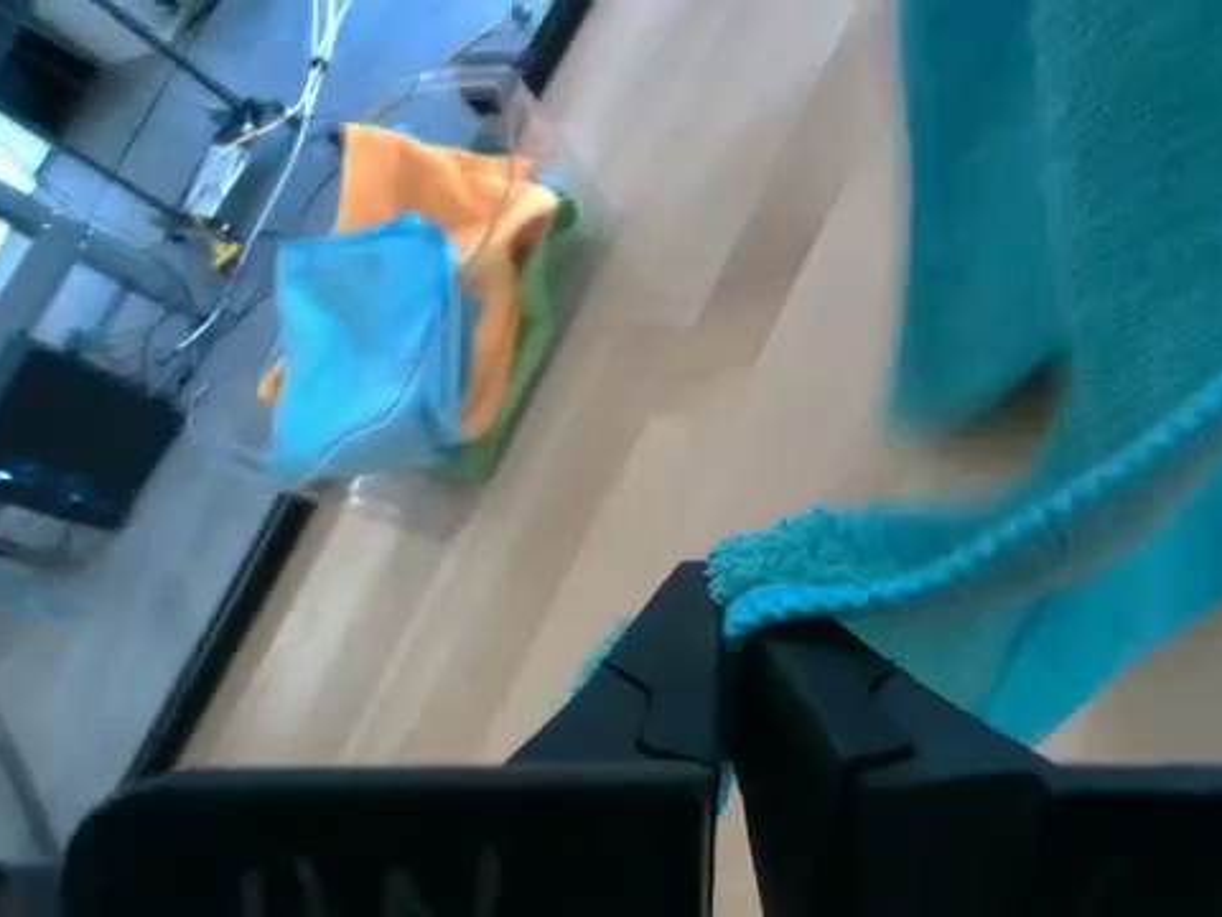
Question: To move the teal towel located at (1146, 136) closer to the middle of the picture, which way would it have to go, left or right?
Answer: Left.

Question: Of two statements, 'the teal towel located at (1146, 136) is left of the centre' and 'the teal towel located at (1146, 136) is right of the centre', which is false, the second or the first?
Answer: The first.

